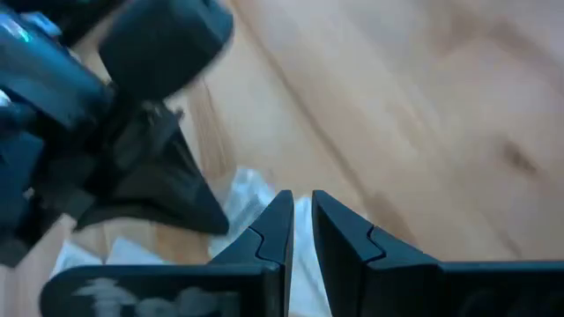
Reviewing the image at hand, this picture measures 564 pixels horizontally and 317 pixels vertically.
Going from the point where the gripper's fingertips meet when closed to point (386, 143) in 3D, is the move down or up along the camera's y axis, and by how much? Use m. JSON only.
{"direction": "up", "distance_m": 0.026}

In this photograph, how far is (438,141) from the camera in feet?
0.499

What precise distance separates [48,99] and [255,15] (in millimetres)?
170

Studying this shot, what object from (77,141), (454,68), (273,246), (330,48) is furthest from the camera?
(330,48)

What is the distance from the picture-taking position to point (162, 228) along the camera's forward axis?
207 millimetres

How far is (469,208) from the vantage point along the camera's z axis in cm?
13.7

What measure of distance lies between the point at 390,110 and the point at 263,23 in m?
0.132

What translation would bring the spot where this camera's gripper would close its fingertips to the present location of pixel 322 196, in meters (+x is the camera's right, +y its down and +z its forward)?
(0.004, -0.005, -0.011)

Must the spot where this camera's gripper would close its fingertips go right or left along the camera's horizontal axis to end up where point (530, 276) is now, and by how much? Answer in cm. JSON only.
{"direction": "right", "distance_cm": 2.1}

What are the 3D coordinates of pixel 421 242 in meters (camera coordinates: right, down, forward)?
(0.069, 0.042, 0.140)

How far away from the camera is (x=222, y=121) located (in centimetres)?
21.8

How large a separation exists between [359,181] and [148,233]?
6.14 inches

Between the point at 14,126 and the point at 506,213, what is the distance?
219 mm

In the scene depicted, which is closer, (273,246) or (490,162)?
(273,246)

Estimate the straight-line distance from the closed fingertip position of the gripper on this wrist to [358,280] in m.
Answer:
0.048

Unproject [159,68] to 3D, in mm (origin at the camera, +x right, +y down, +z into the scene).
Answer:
(-49, -36, 115)

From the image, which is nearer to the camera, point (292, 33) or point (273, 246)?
point (273, 246)

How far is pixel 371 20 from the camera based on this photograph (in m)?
0.193

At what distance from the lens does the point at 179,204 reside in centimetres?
17.3

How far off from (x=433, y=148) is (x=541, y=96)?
0.180 ft

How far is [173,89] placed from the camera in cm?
12.1

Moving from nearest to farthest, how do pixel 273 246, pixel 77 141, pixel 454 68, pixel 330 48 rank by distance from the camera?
1. pixel 273 246
2. pixel 77 141
3. pixel 454 68
4. pixel 330 48

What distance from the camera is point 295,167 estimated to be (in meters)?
0.180

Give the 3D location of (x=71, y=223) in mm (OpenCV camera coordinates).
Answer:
(-183, 59, 250)

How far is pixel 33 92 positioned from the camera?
0.123 metres

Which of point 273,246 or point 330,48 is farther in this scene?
point 330,48

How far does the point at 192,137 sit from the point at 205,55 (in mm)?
120
